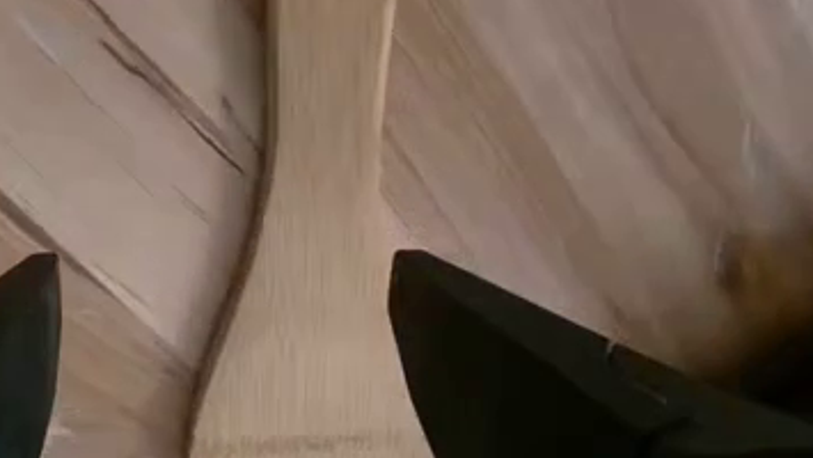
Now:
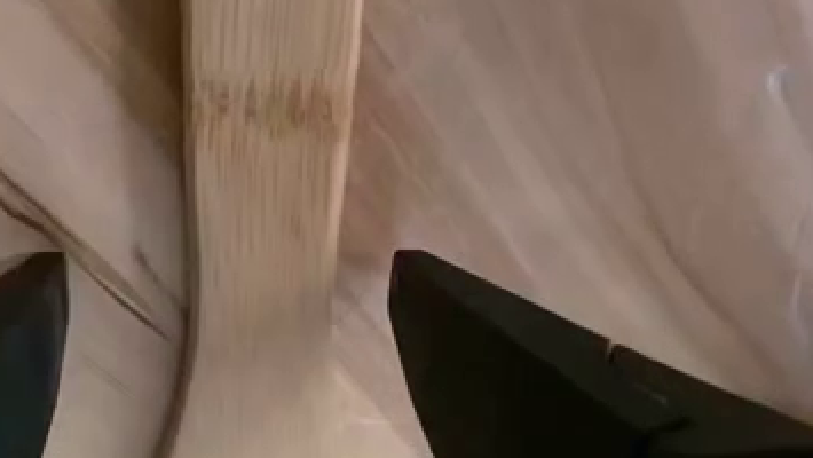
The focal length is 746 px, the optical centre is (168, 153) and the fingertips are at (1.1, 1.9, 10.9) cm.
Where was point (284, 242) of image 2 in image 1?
[344, 87]
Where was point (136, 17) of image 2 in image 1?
out of view
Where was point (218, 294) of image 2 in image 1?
[289, 137]
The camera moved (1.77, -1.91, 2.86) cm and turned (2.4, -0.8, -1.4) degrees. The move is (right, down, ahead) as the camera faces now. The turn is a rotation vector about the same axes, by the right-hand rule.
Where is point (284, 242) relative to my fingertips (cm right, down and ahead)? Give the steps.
Match in image 1: (344, 87)
Lens distortion: small
With the camera's turn undone = (344, 87) rotated by (-2.4, 0.8, 1.4) degrees = (356, 123)
Parallax in y = 123 - 242 = -119 px
Pixels from centre = 123 - 153 = -30 px
Depth = (focal length * move down - pixels from centre * move ahead) / parallax = (746 * (-1.91) - (-30) * 2.86) / (-119) = (-1424.86 - (-85.8)) / (-119) = -1339.06 / (-119) = 11.3 cm
Right of the camera = (x - centre x) * depth / focal length = (284 - 168) * 11.3 / 746 = 1.8 cm
Down from the camera = (y - centre y) * depth / focal length = (242 - 153) * 11.3 / 746 = 1.3 cm
Offset = (right, down, depth) - fingertips = (1.8, 1.3, 11.3) - (1.1, 1.9, 10.9) = (0.7, -0.6, 0.4) cm
Is that point where the fingertips would close? yes
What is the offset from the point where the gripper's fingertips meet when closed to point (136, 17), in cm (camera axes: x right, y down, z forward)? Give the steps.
Match in image 1: out of view, so can't triangulate
Depth by eye: about 9.9 cm
Right of the camera = (x - centre x) * depth / focal length = (136 - 168) * 9.9 / 746 = -0.4 cm
Down from the camera = (y - centre y) * depth / focal length = (17 - 153) * 9.9 / 746 = -1.8 cm
Offset = (right, down, depth) - fingertips = (-0.4, -1.8, 9.9) - (1.1, 1.9, 10.9) = (-1.5, -3.7, -1.0) cm
Is that point where the fingertips would close? no
